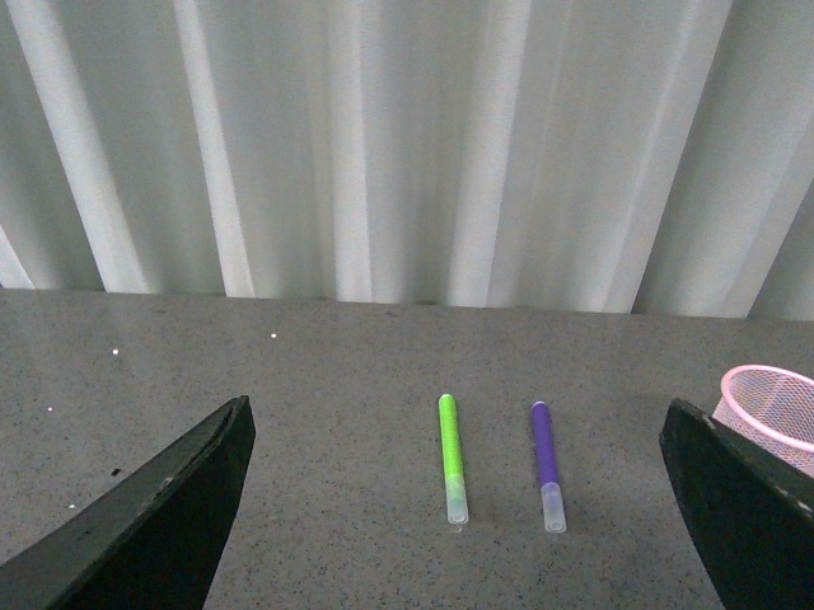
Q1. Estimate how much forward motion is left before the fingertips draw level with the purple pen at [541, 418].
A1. 0.281 metres forward.

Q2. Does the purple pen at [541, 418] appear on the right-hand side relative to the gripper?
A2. Yep.

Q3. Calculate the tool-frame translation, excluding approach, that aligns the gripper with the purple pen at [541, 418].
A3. 0.117 metres right, 0.252 metres down.

